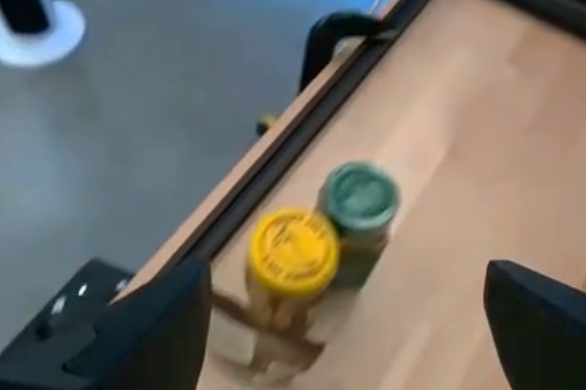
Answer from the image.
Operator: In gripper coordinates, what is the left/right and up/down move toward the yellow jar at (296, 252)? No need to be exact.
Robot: Left 0.01 m, then down 0.07 m.
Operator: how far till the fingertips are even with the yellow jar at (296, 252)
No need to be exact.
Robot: Around 0.15 m.
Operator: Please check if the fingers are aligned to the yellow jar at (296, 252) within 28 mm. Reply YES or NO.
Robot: NO.
